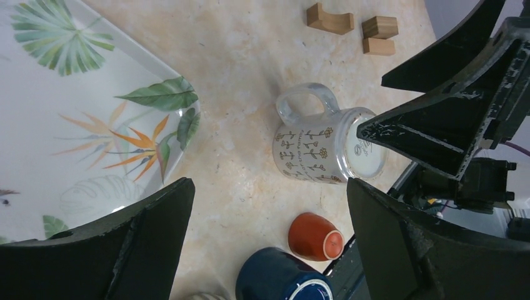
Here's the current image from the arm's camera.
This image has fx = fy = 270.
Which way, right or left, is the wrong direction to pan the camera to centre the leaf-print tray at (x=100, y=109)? right
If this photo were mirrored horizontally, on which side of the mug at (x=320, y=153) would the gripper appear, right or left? right
